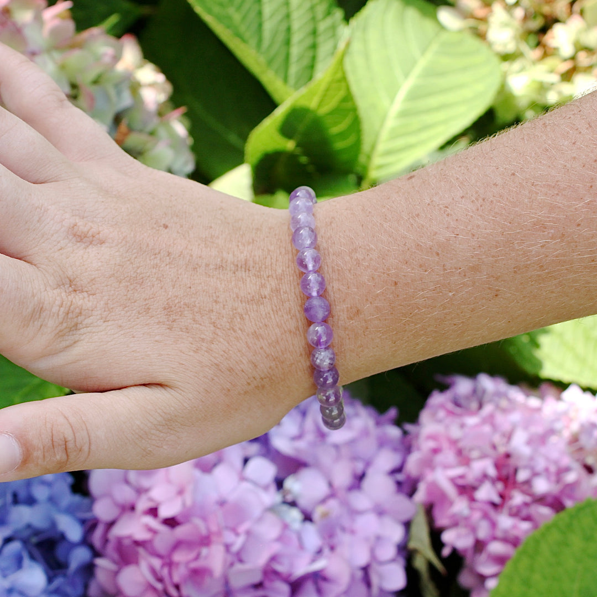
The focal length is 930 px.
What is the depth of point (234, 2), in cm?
34.3
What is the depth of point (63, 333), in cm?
24.5
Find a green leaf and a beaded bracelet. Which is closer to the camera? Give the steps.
Green leaf: pixel (307, 135), depth ≈ 33.4 cm
Beaded bracelet: pixel (315, 308), depth ≈ 25.1 cm
Compare the depths: 25.1 < 33.4
Closer: beaded bracelet
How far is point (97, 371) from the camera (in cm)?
24.8
